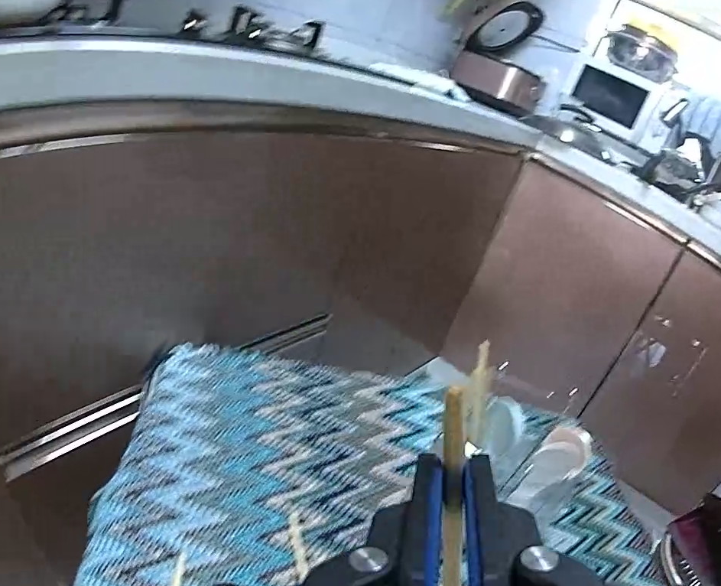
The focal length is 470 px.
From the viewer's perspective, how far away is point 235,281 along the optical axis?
0.575 metres

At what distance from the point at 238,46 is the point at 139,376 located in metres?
0.396

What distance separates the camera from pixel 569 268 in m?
1.082

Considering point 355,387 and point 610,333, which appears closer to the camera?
point 355,387

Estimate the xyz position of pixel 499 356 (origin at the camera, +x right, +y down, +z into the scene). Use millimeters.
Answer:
(386, 174, 1259)

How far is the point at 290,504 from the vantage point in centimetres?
40.2

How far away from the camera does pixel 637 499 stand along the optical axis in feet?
3.429

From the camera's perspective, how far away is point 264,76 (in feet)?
1.411

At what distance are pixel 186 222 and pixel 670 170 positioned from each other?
1.448 meters

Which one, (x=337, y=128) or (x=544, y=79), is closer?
(x=337, y=128)

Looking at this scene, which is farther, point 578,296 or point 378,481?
point 578,296

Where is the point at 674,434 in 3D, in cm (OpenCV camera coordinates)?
(80.1, 35.8, 97.1)

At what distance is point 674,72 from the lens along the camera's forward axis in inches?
49.92

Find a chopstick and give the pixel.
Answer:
[451, 564]

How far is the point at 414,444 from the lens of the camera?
0.512 meters

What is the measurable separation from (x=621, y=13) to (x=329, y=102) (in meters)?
1.531

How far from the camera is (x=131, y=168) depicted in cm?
37.9

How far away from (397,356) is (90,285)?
840mm
